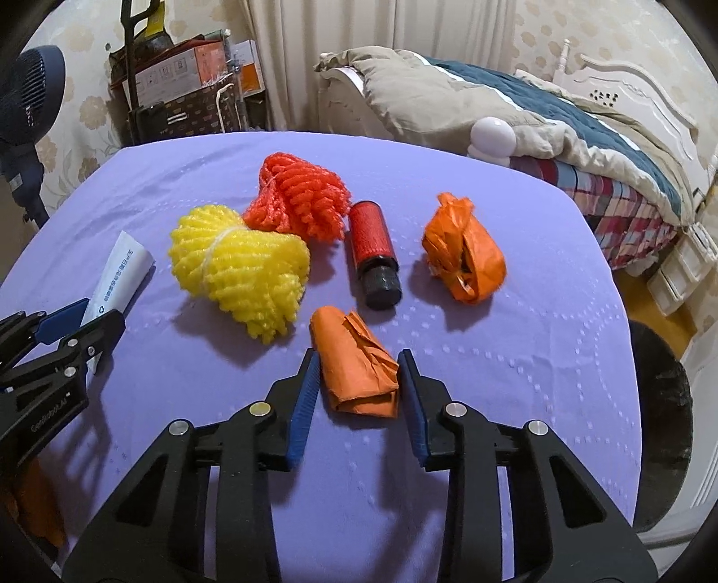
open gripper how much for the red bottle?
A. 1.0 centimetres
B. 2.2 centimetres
B
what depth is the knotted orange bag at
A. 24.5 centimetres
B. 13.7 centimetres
B
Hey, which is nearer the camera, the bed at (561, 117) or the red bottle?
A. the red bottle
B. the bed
A
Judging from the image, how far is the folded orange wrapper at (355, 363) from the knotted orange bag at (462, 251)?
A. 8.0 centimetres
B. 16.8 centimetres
A
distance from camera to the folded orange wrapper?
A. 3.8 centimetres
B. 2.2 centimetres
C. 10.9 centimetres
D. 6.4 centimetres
C
